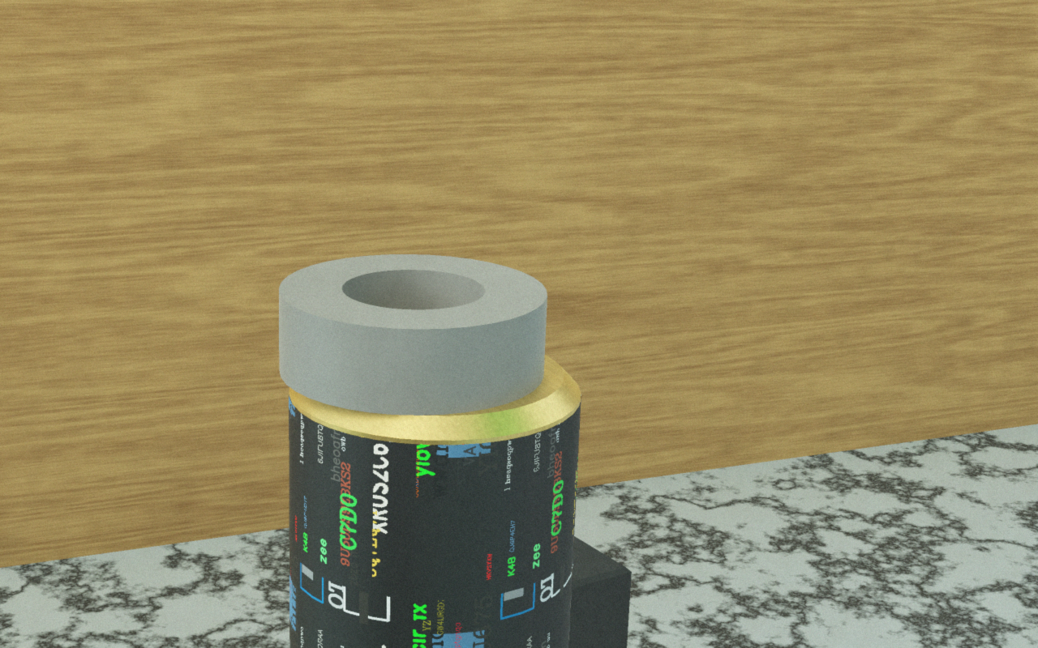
What is the depth value of the surface at (1006,402)? [feet] Roughly is fine. Answer: 13 ft
Depth to the surface at (280,628), please. [feet] Roughly is fine. Answer: 9 ft
Report the depth value at the surface at (575,595). [feet] Roughly is fine. Answer: 5 ft
Given the surface at (589,274) and the surface at (497,570), return the one closer to the camera. Answer: the surface at (497,570)
Taking depth into account, what's the distance between the surface at (421,334) and the surface at (742,300)? [feet] Roughly is fine. Answer: 10 ft
